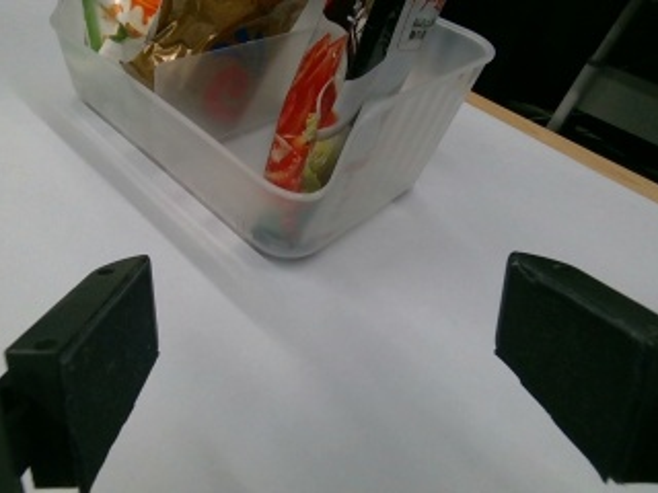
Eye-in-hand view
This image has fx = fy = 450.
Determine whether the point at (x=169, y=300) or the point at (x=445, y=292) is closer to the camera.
That's the point at (x=169, y=300).
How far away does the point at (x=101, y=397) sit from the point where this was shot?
It's about 70 millimeters away.
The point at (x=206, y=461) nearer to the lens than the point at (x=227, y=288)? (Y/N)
Y.
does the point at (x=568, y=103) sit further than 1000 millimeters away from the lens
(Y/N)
Y.
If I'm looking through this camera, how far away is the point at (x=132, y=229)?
Maybe 222 millimeters.
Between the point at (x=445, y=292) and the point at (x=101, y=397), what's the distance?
~194 millimeters
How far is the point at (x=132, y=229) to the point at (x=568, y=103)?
Around 1605 millimeters, point to point.
